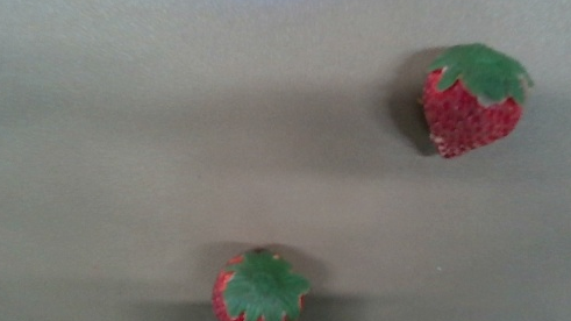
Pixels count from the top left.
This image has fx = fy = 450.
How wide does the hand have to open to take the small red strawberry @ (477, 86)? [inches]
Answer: 1.2 inches
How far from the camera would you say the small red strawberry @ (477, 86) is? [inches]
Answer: 5.0 inches
